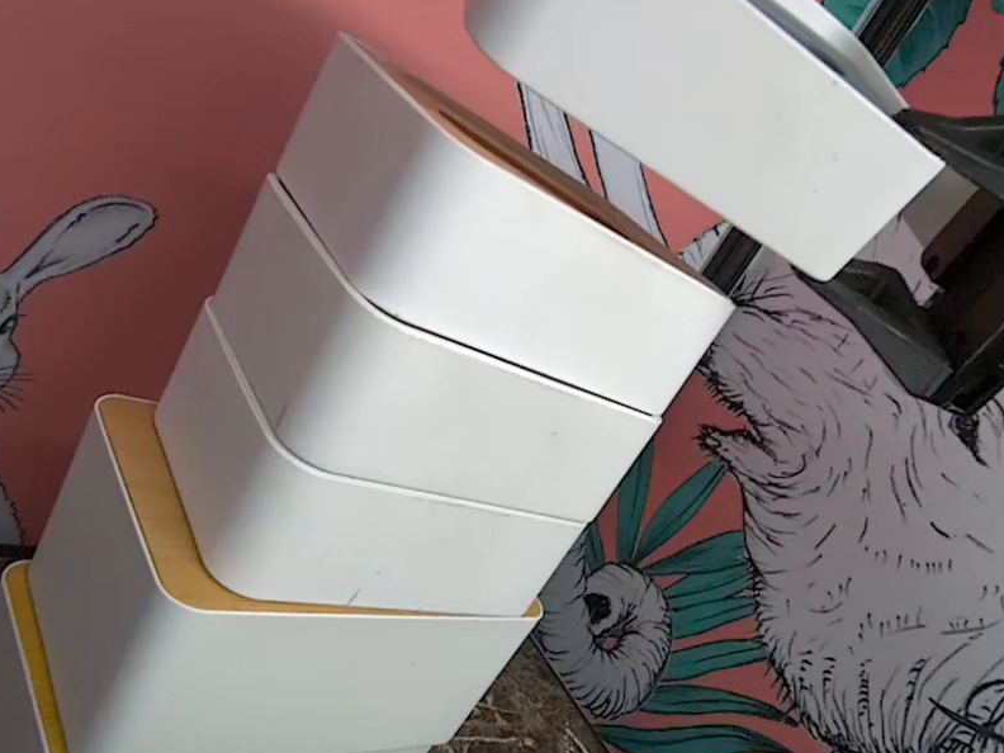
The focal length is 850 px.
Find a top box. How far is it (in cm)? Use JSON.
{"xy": [463, 236], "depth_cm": 28.9}
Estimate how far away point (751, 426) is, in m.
0.95
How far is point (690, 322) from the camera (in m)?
0.37
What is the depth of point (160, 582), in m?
0.31
